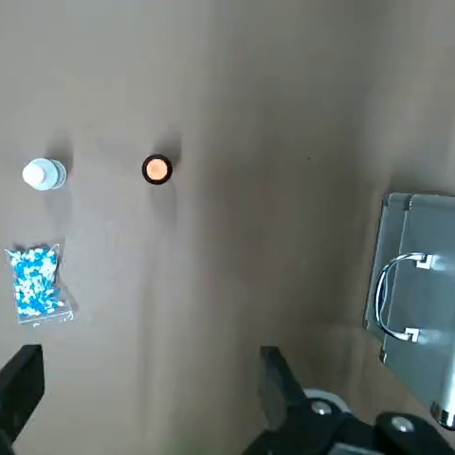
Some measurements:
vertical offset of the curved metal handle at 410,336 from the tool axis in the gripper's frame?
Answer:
11.7 cm down
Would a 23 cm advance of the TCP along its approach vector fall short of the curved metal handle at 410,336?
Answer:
yes
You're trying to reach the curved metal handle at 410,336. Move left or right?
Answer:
right
